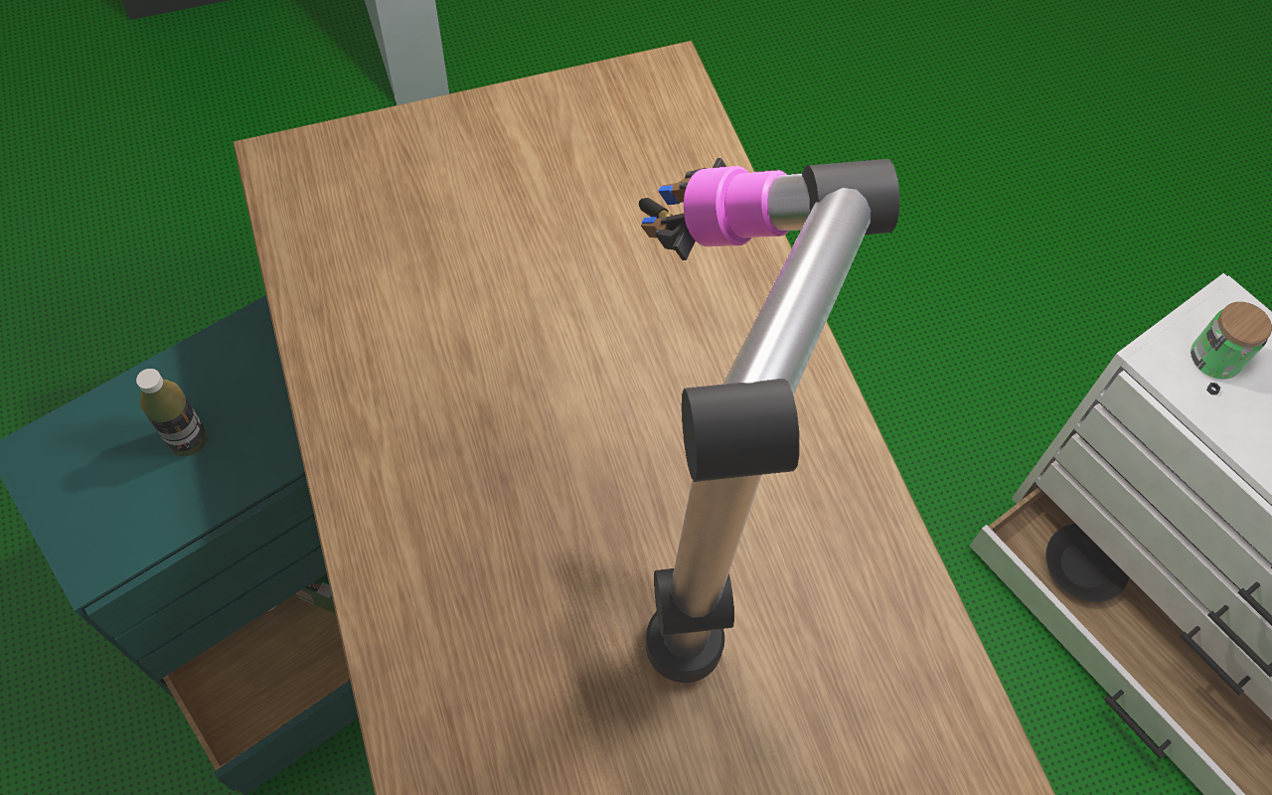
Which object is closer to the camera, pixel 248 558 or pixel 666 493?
pixel 666 493

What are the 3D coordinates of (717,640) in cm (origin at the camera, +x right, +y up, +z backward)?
(9.0, -26.8, -132.0)

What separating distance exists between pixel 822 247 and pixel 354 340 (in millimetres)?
765

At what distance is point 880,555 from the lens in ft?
4.634

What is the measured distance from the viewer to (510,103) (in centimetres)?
174.2

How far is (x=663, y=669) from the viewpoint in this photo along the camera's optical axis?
4.295ft

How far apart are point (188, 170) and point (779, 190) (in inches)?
75.29

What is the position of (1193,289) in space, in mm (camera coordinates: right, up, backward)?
(1183, 229, -2536)

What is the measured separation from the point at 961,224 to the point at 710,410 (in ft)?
6.368

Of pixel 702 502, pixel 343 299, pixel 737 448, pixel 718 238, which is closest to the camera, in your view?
pixel 737 448

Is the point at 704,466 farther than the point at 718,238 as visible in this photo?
No

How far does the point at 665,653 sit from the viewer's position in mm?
1311

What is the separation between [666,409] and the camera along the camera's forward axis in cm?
150.0

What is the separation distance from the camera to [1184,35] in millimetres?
2908

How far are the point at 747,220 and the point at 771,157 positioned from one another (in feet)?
5.340

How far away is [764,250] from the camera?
5.333 feet

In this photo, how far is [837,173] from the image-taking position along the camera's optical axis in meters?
1.044

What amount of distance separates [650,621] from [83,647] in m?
1.255

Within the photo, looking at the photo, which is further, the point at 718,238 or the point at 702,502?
the point at 718,238

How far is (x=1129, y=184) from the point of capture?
2.672m

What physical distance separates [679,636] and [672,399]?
1.164 ft

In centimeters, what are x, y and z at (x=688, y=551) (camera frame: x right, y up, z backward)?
(4.5, -13.3, -103.8)

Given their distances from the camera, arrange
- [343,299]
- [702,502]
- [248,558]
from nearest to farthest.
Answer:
[702,502] → [343,299] → [248,558]
